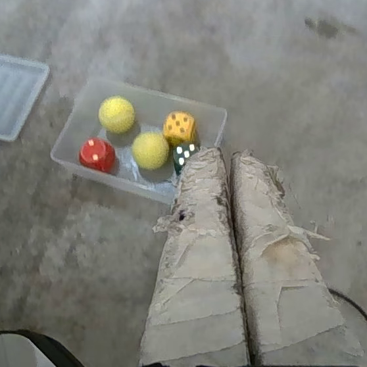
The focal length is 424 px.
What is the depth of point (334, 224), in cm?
71.2
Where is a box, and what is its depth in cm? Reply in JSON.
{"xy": [110, 182], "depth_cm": 76.7}
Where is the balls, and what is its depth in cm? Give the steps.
Pixel: (116, 114)
Edges: (110, 96), (123, 134)
Apparent size = sqrt((123 - 110)^2 + (134 - 96)^2) = 40 px
Physical size: about 7.3 cm
Distance from the camera = focal length * physical size / apparent size = 424 * 7.3 / 40 = 77.4 cm
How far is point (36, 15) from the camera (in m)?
0.958
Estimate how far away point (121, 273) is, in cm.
72.0
